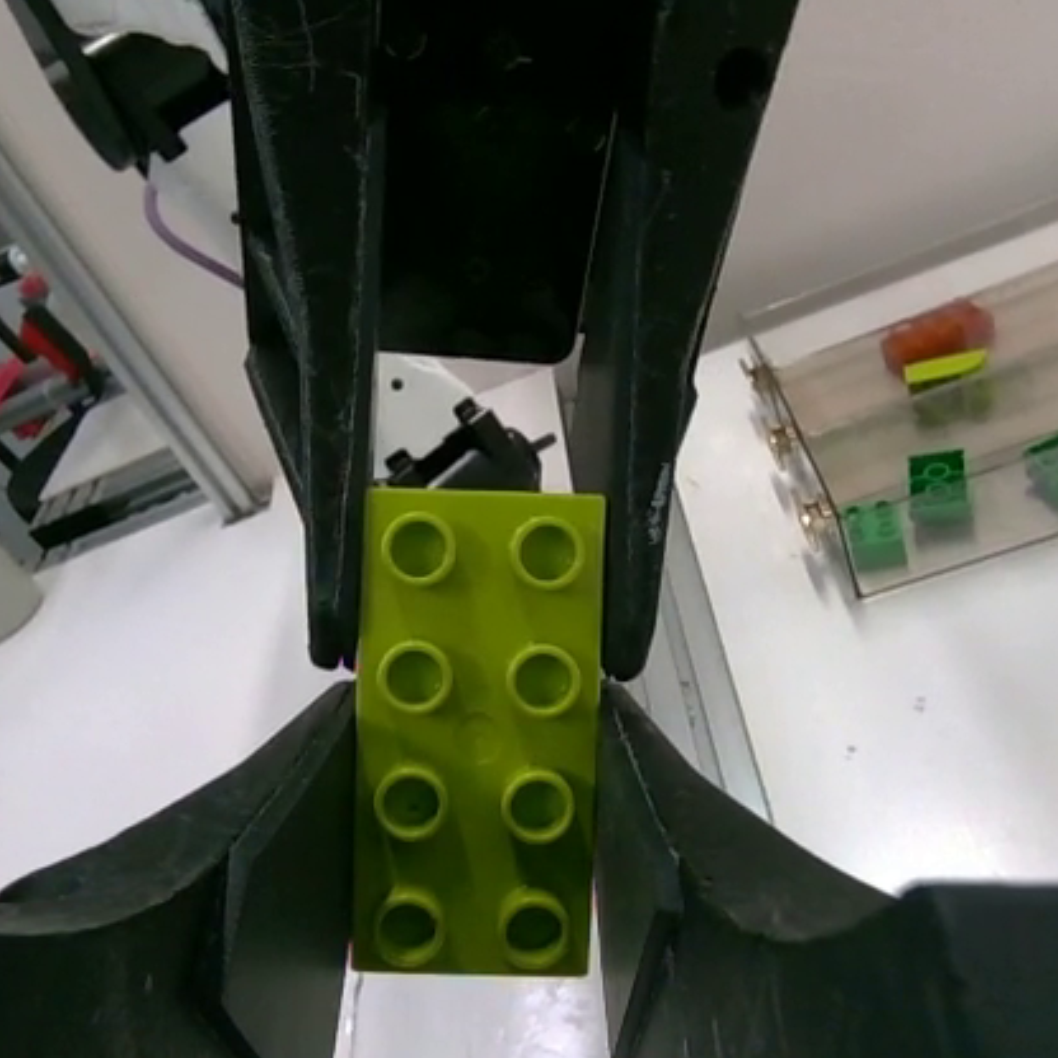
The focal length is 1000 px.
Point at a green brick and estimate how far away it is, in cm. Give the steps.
Pixel: (871, 525)
Edge pixels: (868, 505), (881, 567)
Size in pixels = sqrt((881 - 868)^2 + (567 - 505)^2) = 63 px
Real size ≈ 3.6 cm
Depth = focal length * real size / size in pixels = 1000 * 3.6 / 63 = 57.1 cm
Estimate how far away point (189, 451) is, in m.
0.85
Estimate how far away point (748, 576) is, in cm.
59.2
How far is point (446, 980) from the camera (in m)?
0.47
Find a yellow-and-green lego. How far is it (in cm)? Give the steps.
Pixel: (481, 596)
Edge pixels: (470, 973), (482, 495)
Size in pixels = sqrt((482 - 470)^2 + (973 - 495)^2) = 478 px
Real size ≈ 6.1 cm
Depth = focal length * real size / size in pixels = 1000 * 6.1 / 478 = 12.8 cm
